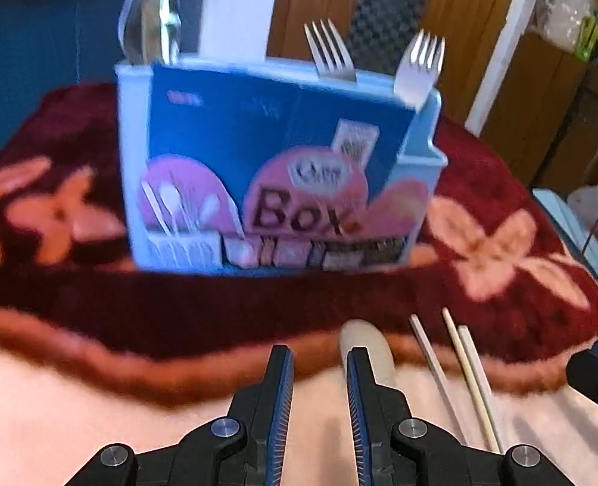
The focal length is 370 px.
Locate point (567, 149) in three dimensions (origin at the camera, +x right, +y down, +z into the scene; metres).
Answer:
(0.571, -0.211, 0.618)

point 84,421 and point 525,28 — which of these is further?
point 525,28

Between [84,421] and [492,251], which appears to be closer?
[84,421]

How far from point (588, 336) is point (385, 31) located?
4.356ft

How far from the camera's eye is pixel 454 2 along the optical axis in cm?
106.8

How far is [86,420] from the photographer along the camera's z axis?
133mm

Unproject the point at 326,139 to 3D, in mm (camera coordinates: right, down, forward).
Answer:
(12, -47, 162)

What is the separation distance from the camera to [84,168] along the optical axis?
0.27 m

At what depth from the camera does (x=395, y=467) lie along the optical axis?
0.209 ft

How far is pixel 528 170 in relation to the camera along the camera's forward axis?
35.50 inches

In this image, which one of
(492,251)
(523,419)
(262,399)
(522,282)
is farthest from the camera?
(492,251)

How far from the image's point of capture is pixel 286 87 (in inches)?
5.69

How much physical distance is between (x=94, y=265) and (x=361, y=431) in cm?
18.7

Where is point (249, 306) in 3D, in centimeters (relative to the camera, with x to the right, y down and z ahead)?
(-2.7, 3.4, 19.5)

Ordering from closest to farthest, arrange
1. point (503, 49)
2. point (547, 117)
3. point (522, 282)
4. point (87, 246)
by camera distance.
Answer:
point (87, 246), point (522, 282), point (547, 117), point (503, 49)

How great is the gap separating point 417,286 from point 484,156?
0.876 ft

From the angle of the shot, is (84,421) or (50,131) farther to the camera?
(50,131)

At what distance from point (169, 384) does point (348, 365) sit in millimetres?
92

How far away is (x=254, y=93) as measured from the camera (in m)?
0.14

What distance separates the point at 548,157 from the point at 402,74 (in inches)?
17.58

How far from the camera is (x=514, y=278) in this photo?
0.814 feet

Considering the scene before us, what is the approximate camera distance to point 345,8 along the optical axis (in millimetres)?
1165

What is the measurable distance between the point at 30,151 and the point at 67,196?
0.340 feet
